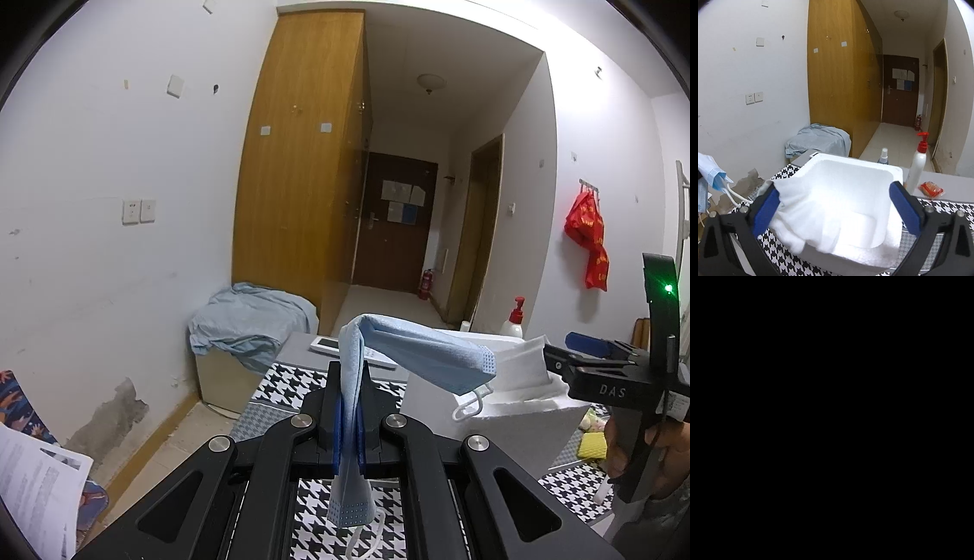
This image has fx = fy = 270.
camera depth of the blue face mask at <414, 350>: 113 mm
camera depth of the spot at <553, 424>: 175 mm
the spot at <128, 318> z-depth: 737 mm
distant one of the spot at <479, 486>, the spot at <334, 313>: The spot at <334, 313>
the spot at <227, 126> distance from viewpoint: 1083 mm
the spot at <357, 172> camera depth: 2512 mm
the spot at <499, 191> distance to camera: 1848 mm
